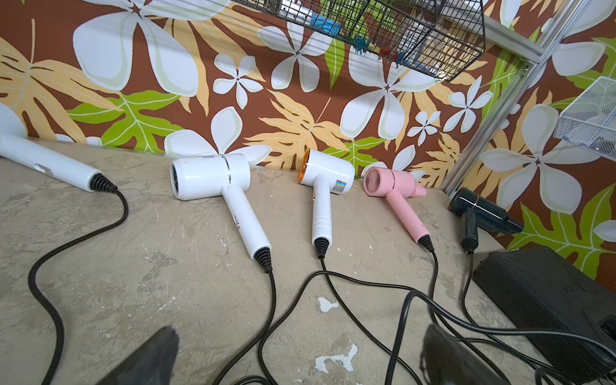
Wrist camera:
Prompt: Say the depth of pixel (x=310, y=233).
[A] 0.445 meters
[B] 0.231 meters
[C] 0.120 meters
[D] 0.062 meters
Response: A

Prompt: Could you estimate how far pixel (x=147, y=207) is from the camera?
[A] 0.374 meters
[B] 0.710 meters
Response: A

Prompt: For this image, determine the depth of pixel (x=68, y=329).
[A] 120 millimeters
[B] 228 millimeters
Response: B

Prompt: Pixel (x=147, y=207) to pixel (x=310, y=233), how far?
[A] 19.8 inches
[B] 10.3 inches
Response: B

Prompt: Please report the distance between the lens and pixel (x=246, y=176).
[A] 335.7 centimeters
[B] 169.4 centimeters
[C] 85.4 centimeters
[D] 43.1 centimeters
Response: D

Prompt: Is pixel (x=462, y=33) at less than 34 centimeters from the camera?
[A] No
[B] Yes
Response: A

